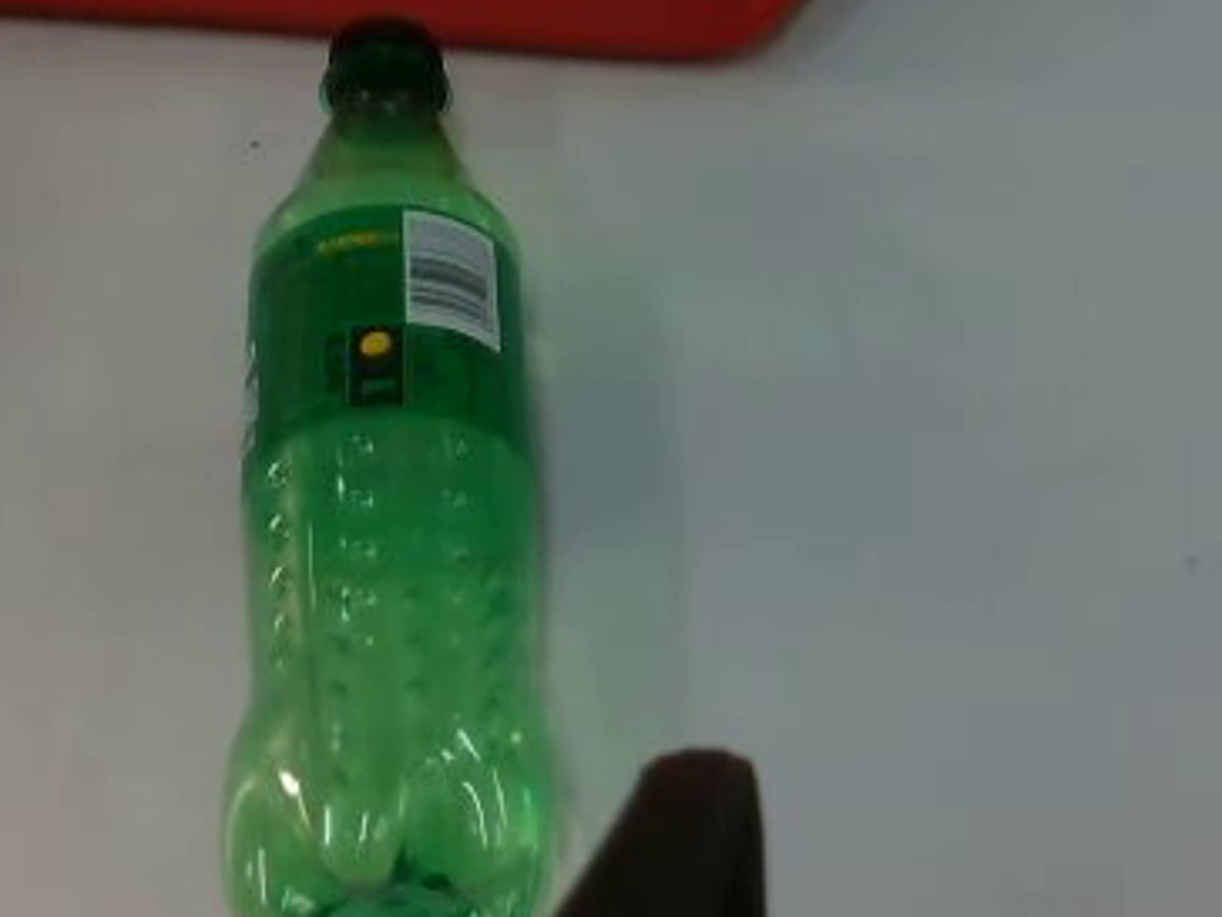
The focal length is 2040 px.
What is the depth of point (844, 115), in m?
0.562
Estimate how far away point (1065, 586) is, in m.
0.462
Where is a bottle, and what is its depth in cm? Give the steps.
Pixel: (391, 811)
Edge pixels: (243, 498), (535, 498)
Span in the image = 535 - 243 = 292 px
Actual span ~ 6.0 cm
Depth = focal length * actual span / span in the image = 2040 * 6.0 / 292 = 41.9 cm
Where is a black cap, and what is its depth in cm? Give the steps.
Pixel: (381, 62)
Edge pixels: (331, 62), (442, 66)
Span in the image = sqrt((442 - 331)**2 + (66 - 62)**2) = 111 px
Actual span ~ 2.8 cm
Depth = focal length * actual span / span in the image = 2040 * 2.8 / 111 = 51.5 cm
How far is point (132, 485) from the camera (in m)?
0.485
